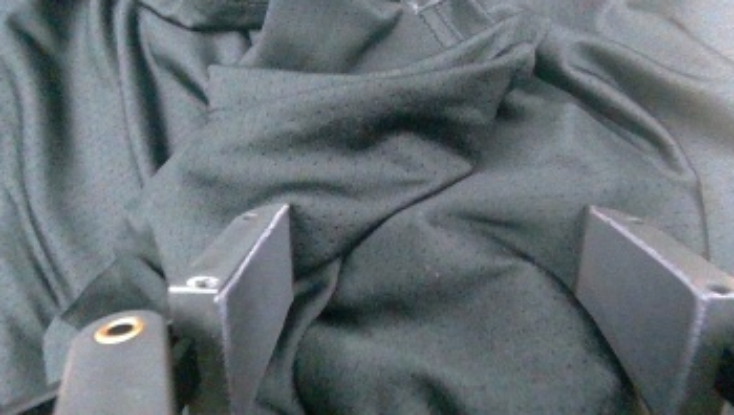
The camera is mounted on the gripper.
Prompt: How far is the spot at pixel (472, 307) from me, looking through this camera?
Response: Maybe 9.5 centimetres.

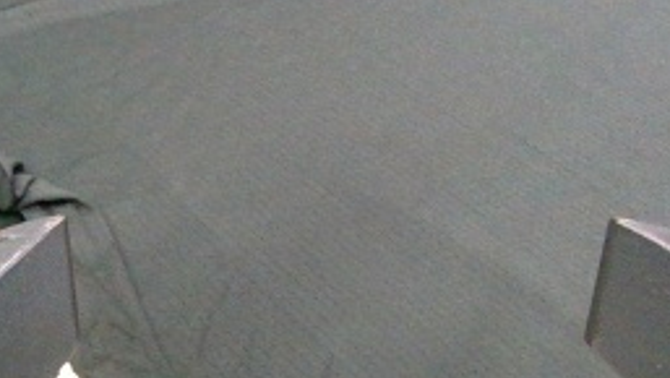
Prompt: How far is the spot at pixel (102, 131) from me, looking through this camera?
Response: Maybe 18.8 centimetres.

